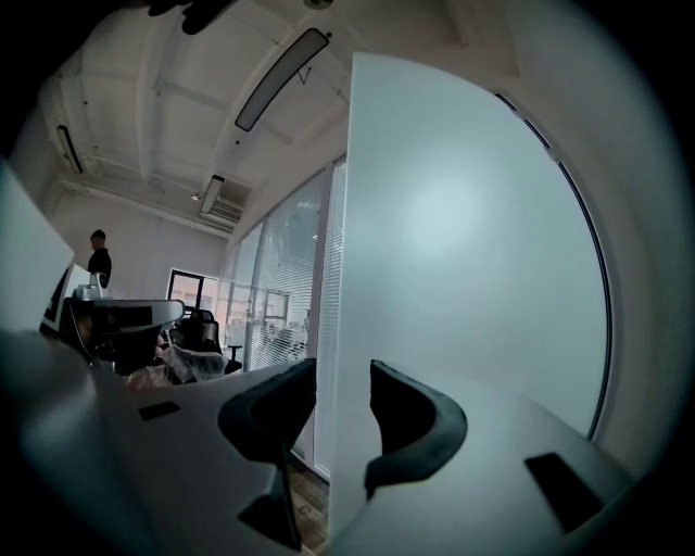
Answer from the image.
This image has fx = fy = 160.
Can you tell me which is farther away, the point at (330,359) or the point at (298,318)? The point at (298,318).
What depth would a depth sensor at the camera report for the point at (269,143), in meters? 2.11 m.
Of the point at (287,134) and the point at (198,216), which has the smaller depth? The point at (287,134).
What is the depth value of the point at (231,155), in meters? 2.19 m.
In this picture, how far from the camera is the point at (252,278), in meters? 1.87 m.
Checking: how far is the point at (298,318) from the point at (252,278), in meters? 1.15 m.
